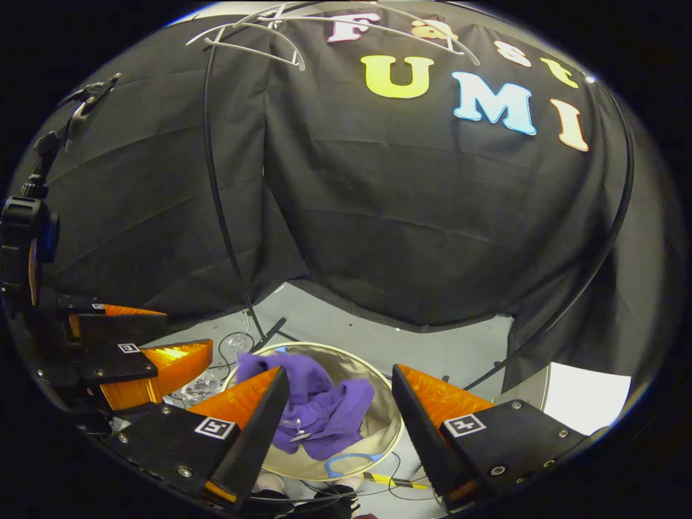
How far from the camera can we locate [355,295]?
1.288 m

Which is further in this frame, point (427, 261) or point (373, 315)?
point (373, 315)

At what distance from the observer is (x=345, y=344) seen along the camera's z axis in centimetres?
123.7

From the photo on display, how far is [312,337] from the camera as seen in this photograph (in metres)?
1.277

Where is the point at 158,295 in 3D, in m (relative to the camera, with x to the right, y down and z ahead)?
(-0.853, 0.183, 0.787)

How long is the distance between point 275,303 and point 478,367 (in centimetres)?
133.2

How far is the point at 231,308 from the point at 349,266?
78.8 centimetres

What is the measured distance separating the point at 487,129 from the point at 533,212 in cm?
41.6

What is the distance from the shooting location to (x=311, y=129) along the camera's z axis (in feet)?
2.868

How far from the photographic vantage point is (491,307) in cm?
103.5

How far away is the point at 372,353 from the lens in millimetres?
1177

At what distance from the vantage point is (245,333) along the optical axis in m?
1.224

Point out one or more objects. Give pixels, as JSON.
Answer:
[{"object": "bare white hanger", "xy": [251, 40]}]

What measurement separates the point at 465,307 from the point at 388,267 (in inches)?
19.08

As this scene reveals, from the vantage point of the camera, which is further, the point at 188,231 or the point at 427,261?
the point at 427,261

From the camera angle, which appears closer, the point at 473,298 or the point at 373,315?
the point at 473,298

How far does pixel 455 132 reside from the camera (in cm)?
69.3

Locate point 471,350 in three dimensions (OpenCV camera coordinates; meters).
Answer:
(0.716, 0.582, 1.080)
